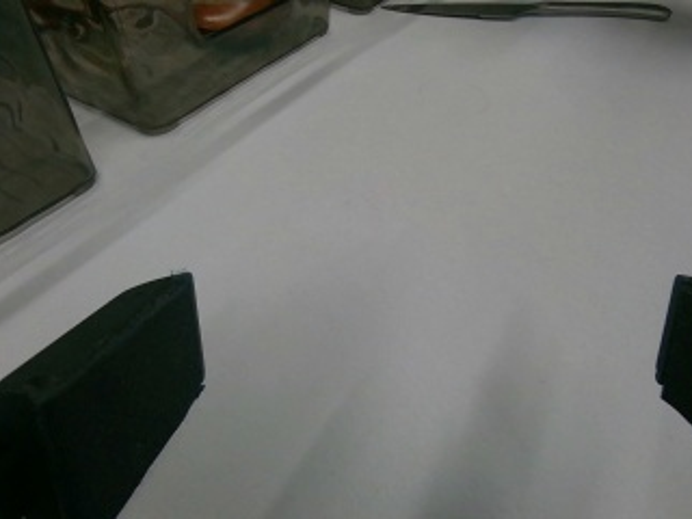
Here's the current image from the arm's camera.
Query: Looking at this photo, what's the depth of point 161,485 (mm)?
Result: 129
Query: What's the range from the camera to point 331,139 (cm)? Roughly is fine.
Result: 23
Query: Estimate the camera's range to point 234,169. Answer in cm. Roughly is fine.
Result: 21
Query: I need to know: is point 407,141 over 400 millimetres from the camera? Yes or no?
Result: No.
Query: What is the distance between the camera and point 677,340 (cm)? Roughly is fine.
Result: 8
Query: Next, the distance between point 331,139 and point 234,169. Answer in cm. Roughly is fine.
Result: 5
